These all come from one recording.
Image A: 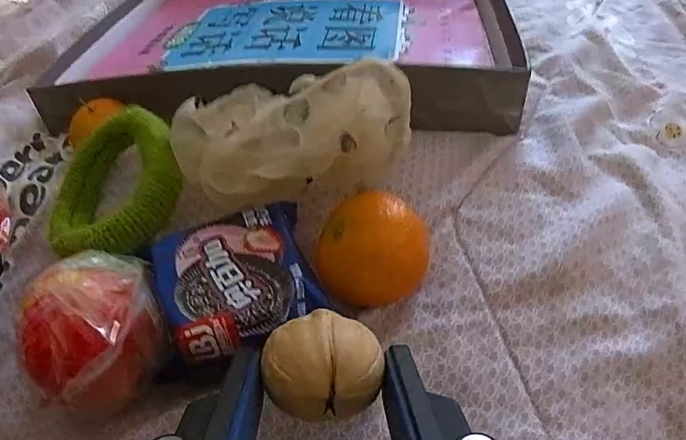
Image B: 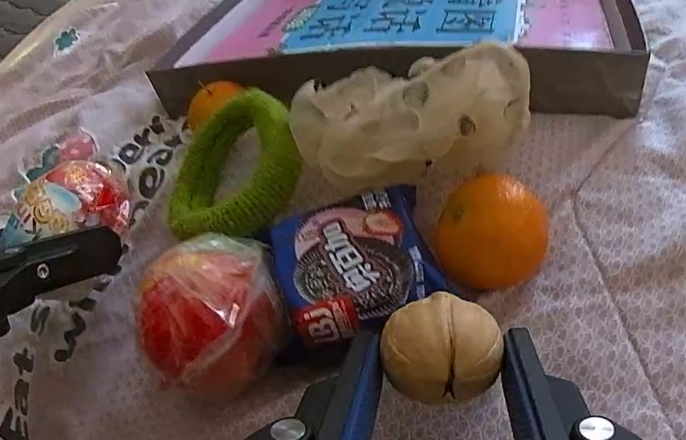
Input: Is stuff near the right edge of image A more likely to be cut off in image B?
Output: yes
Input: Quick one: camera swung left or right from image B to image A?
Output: right
